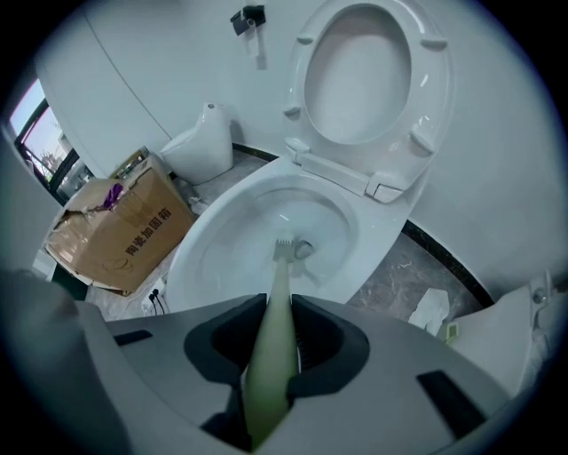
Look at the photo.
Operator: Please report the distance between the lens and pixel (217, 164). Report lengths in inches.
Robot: ~42.4in
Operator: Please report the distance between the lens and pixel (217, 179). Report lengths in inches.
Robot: ~45.4in
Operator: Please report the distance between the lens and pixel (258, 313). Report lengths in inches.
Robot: ~3.6in
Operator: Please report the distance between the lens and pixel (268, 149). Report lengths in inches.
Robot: ~41.3in
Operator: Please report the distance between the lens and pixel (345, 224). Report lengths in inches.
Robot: ~12.5in
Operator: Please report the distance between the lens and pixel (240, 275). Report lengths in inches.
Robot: ~14.1in
